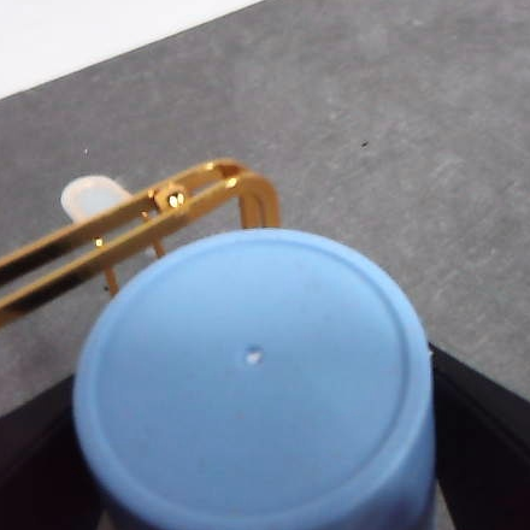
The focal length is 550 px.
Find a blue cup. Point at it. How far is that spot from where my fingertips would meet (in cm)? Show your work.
Where the fingertips would meet: at (272, 356), depth ≈ 13.3 cm
Blue cup: at (254, 383), depth ≈ 8.4 cm
Forward = object depth - fingertip depth = 8.4 - 13.3 = -4.9 cm
Right of the fingertips ≈ -0.3 cm
Down from the fingertips ≈ -0.6 cm
Distance = √(forward² + right² + down²) = √((-4.9)² + (-0.3)² + (-0.6)²) = 4.9 cm
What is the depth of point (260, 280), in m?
0.098
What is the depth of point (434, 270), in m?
0.336
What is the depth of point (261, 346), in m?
0.089
